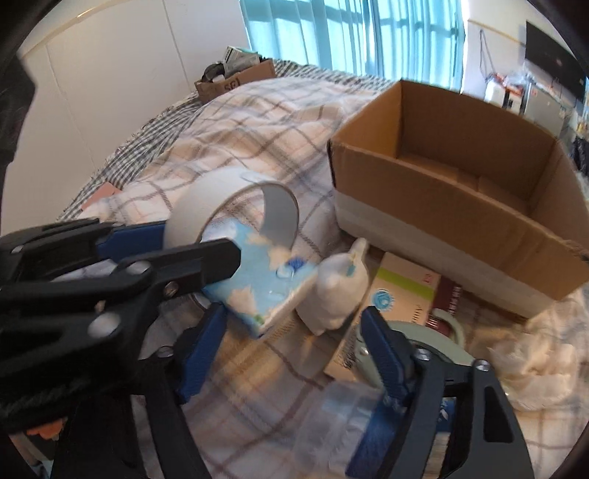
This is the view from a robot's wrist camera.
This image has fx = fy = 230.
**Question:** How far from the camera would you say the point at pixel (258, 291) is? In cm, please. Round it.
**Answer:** 11

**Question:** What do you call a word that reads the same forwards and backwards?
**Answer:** A palindrome

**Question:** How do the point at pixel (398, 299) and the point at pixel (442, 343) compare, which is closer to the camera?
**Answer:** point at pixel (442, 343)

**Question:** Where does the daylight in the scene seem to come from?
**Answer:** The curtained window at the back

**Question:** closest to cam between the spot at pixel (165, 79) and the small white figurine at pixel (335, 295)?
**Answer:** small white figurine at pixel (335, 295)

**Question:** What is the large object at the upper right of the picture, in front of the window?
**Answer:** It is an open brown cardboard box.

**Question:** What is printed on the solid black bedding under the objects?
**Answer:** The bedding isn't black; it's a pale plaid.

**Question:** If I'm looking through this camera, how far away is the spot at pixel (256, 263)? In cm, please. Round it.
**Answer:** 12

